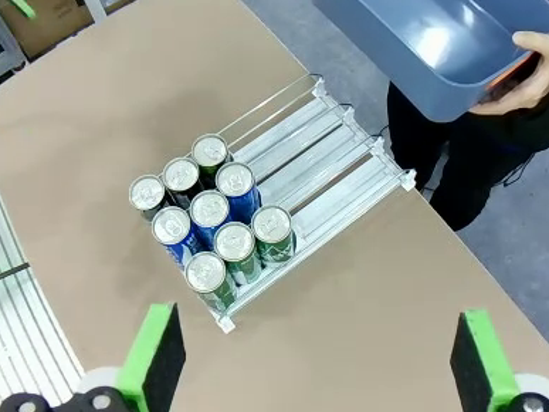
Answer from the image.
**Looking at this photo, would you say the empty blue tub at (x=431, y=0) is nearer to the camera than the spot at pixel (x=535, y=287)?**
Yes.

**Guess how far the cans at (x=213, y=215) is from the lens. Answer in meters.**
Roughly 0.655 meters from the viewpoint.

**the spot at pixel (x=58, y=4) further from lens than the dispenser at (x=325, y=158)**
Yes.

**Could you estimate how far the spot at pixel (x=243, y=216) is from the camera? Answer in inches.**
It's roughly 28.5 inches from the lens.

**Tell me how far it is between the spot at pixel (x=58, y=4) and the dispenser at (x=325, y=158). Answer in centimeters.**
About 164.9 centimeters apart.

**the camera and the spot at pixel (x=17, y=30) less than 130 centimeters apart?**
No.

